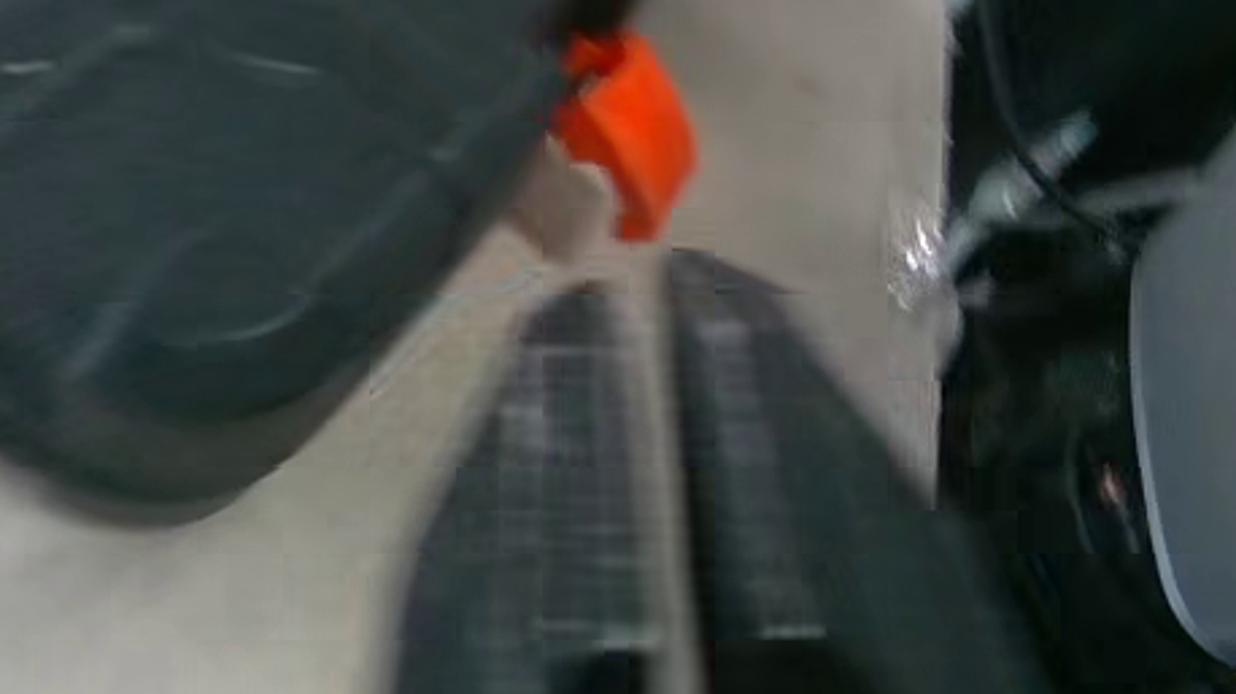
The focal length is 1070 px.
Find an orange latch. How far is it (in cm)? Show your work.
Pixel: (624, 122)
Opposite edges: (573, 44), (673, 201)
Apparent size = sqrt((673 - 573)^2 + (201 - 44)^2) = 186 px
Physical size ≈ 3.9 cm
Distance = focal length * physical size / apparent size = 1070 * 3.9 / 186 = 22.4 cm
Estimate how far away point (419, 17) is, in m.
0.185
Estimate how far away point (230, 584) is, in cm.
17.4
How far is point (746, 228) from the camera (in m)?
0.268
